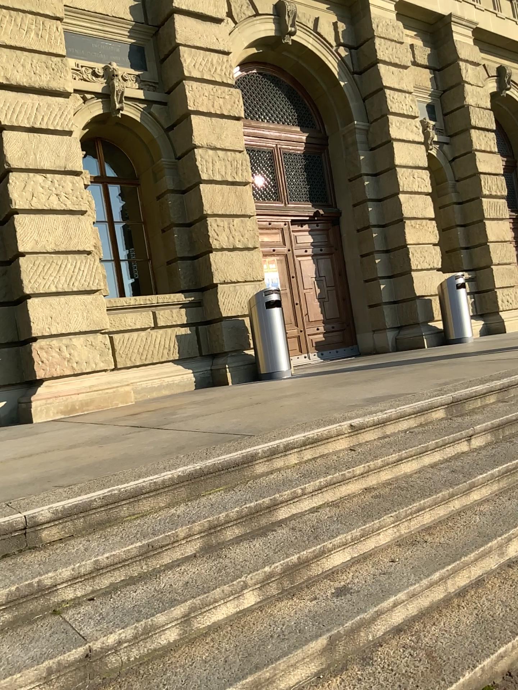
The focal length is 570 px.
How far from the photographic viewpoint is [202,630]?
6.23 feet

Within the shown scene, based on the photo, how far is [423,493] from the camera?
2.67 meters

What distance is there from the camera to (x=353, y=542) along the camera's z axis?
236 centimetres

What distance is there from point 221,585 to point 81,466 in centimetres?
107

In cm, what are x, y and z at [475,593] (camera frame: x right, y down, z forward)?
(83, 97, 218)

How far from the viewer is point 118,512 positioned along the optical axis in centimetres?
237

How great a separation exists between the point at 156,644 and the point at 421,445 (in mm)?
1943

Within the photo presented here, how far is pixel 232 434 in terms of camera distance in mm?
3230

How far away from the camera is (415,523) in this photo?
2498mm

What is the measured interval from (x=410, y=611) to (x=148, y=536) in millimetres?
1014

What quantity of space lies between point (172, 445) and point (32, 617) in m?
1.30

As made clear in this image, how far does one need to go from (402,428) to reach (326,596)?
156 cm

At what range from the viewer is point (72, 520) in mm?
2303

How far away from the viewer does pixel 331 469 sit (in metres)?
2.88

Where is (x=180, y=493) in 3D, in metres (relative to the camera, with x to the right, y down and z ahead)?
(-0.34, 0.69, 2.55)

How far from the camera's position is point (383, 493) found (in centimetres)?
268

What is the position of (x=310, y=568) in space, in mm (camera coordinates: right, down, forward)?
(203, 897, 2219)
